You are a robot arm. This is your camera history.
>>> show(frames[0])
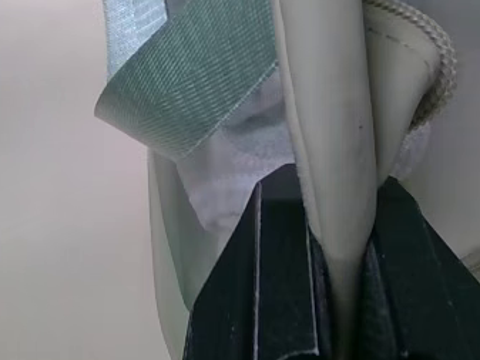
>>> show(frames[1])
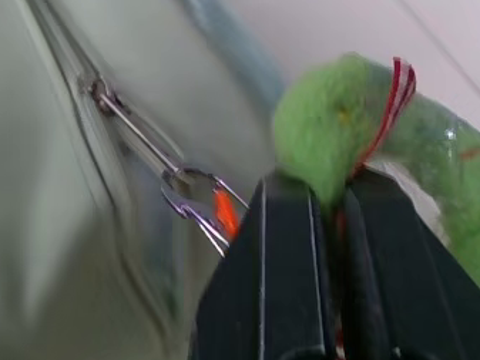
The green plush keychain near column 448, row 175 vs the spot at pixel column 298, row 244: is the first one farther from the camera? Yep
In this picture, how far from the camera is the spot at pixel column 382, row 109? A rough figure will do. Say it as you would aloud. Nine centimetres
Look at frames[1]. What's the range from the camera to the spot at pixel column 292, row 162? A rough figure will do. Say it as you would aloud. Nine centimetres
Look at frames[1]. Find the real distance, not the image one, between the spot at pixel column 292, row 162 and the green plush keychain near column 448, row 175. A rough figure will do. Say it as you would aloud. Three centimetres
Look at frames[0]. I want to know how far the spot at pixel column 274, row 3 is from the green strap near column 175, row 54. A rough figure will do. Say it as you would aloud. Five centimetres
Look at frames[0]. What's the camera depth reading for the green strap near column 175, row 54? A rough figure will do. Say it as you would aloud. Eleven centimetres
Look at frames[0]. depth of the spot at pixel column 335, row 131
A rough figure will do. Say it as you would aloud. Six centimetres
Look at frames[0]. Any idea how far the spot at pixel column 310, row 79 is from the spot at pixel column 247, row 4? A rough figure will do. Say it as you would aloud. Three centimetres
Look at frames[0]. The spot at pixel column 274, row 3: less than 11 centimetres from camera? Yep
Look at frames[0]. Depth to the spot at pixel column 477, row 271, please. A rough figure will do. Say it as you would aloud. Nine centimetres
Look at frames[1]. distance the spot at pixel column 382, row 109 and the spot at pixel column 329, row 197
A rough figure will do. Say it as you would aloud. Two centimetres
